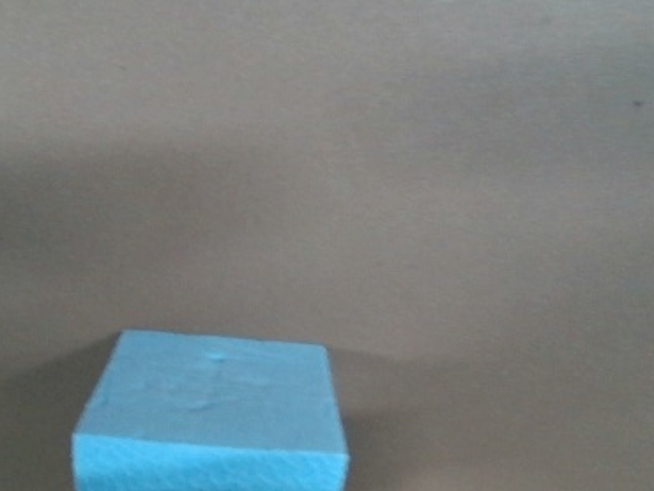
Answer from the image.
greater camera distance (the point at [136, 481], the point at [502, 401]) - The point at [502, 401]
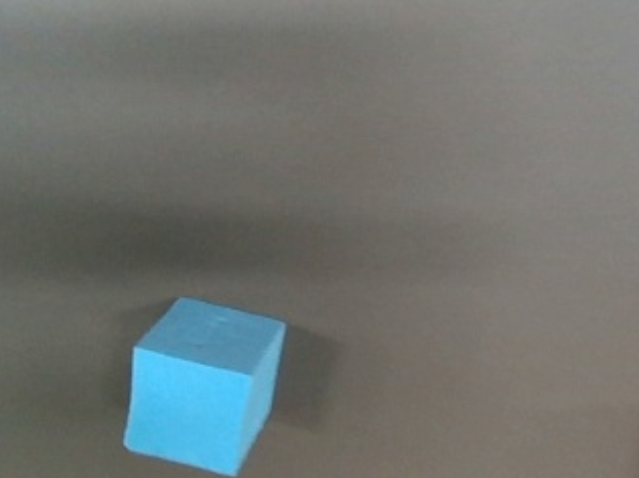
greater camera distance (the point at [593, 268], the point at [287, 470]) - The point at [287, 470]
